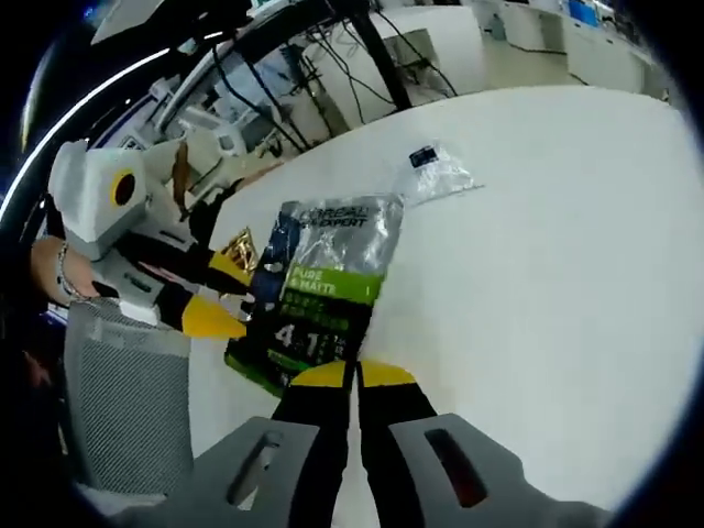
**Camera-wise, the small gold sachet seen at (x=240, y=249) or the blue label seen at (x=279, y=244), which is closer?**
Going with the blue label.

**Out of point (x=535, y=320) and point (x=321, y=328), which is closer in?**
It's point (x=535, y=320).

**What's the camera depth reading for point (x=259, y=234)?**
Point (x=259, y=234) sits about 221 mm away.

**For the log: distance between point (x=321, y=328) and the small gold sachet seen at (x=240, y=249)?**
Around 140 mm.

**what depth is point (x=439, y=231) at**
Point (x=439, y=231) sits about 136 mm away.

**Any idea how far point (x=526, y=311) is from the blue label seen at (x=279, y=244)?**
The distance is about 181 mm.

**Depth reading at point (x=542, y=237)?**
102 mm or so.

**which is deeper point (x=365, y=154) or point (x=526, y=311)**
Point (x=365, y=154) is the farther one.

